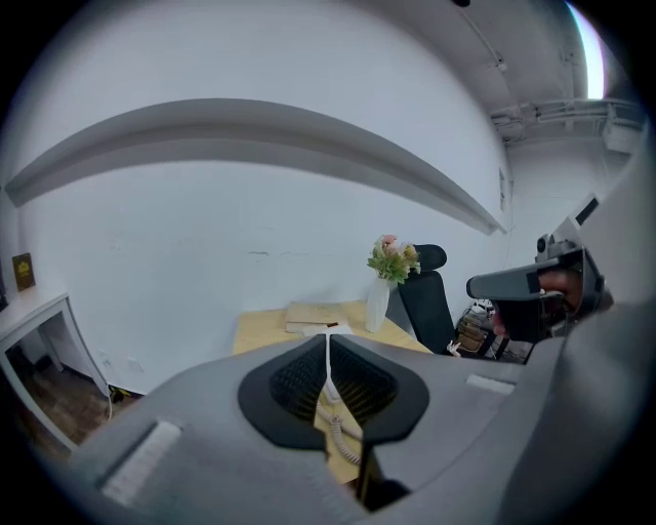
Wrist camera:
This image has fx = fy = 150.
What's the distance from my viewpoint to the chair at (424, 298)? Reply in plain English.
The z-distance from the camera to the chair at (424, 298) is 825 millimetres.
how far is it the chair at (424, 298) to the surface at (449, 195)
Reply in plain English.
Going straight from the chair at (424, 298) to the surface at (449, 195) covers 840 millimetres.
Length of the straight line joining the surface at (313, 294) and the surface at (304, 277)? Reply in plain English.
The distance of the surface at (313, 294) from the surface at (304, 277) is about 98 millimetres.
